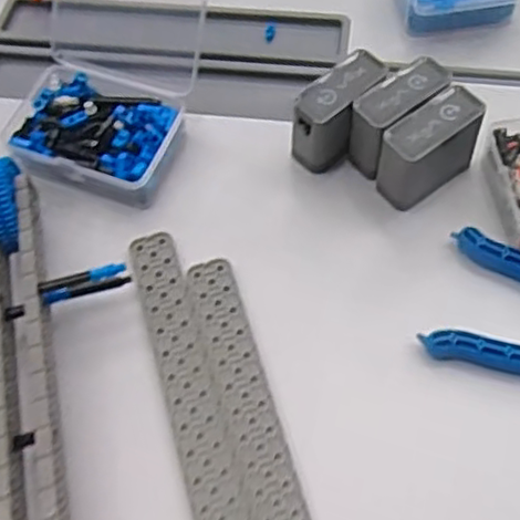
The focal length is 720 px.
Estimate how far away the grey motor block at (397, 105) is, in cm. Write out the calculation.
Edge pixels: (431, 58), (349, 160)
Real size: about 7.3 cm
Size in the image = sqrt((431 - 349)^2 + (160 - 58)^2) = 131 px
Distance = focal length * real size / size in the image = 720 * 7.3 / 131 = 40.1 cm
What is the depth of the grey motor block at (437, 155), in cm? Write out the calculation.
Edge pixels: (376, 186), (485, 109)
Real size: about 7.3 cm
Size in the image = sqrt((485 - 376)^2 + (186 - 109)^2) = 133 px
Distance = focal length * real size / size in the image = 720 * 7.3 / 133 = 39.5 cm
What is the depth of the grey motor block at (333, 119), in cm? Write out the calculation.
Edge pixels: (363, 49), (302, 166)
Real size: about 7.5 cm
Size in the image = sqrt((363 - 302)^2 + (166 - 49)^2) = 132 px
Distance = focal length * real size / size in the image = 720 * 7.5 / 132 = 40.9 cm
